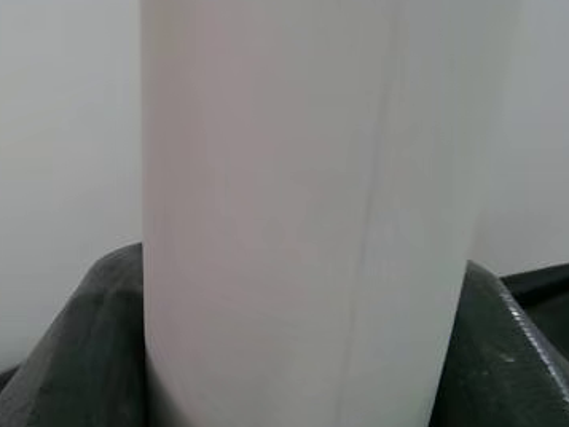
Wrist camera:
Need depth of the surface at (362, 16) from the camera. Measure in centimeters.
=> ~5.5 cm
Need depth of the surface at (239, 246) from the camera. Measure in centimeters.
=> ~5.7 cm
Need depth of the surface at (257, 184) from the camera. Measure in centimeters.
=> ~5.6 cm
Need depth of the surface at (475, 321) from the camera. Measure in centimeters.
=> ~7.0 cm
